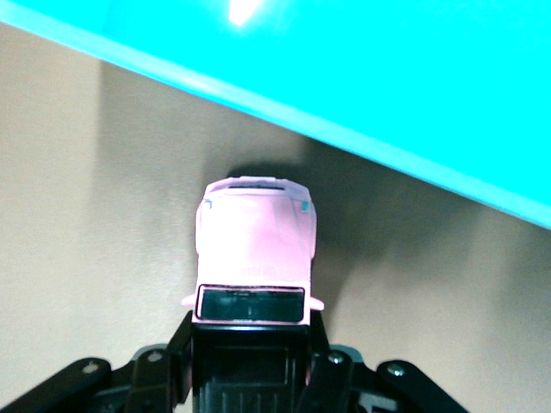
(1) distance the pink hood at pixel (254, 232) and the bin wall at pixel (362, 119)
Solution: Approximately 77 millimetres
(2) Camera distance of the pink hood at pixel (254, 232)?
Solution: Approximately 136 millimetres
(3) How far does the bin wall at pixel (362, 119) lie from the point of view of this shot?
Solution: Approximately 161 millimetres
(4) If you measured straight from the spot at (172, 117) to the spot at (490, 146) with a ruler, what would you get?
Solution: Approximately 156 millimetres
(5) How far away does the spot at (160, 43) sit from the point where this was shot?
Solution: Approximately 154 millimetres
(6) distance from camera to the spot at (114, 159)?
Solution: Approximately 162 millimetres
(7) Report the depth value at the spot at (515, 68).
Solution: Approximately 158 millimetres
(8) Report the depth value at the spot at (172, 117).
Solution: Approximately 159 millimetres
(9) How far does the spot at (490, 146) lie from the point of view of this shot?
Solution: Approximately 164 millimetres
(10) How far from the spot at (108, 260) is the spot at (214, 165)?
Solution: Approximately 74 millimetres
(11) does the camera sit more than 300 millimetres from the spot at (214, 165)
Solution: No
